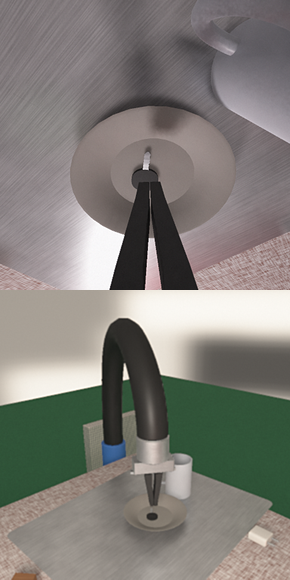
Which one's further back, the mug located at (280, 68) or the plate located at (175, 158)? The plate.
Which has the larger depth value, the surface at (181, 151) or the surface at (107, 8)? The surface at (181, 151).
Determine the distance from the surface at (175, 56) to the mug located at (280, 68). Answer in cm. 7.9 centimeters.
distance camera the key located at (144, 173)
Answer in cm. 16.7 centimeters.
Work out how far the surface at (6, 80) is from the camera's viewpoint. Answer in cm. 13.4 centimeters.
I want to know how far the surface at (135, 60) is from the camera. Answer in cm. 12.7 centimeters.
